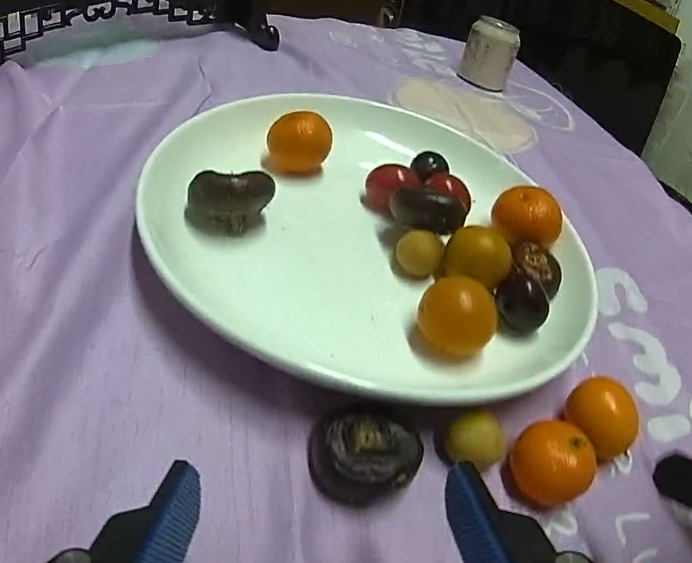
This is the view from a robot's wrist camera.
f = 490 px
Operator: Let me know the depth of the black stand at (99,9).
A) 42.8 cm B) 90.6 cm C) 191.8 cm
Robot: A)
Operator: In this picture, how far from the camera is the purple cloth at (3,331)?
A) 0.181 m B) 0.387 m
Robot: A)
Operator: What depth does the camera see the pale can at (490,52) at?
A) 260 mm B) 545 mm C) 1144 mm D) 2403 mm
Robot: B)
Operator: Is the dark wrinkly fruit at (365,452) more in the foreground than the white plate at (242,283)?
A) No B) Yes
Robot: B)
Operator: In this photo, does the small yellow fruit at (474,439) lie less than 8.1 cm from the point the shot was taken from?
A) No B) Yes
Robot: A)
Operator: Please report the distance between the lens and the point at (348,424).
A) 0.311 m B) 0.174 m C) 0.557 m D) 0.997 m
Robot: B)
